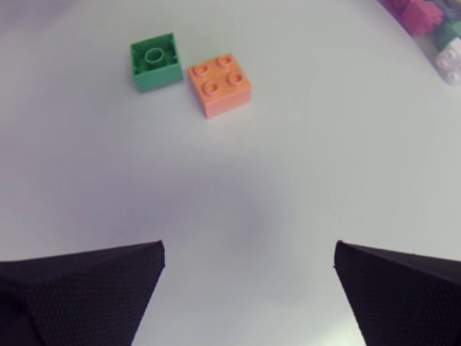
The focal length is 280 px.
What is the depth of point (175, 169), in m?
0.169
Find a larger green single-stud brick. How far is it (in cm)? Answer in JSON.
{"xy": [156, 67], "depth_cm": 17.1}
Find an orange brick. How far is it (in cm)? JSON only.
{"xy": [219, 80], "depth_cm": 16.7}
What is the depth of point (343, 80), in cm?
19.7
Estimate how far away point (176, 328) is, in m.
0.144
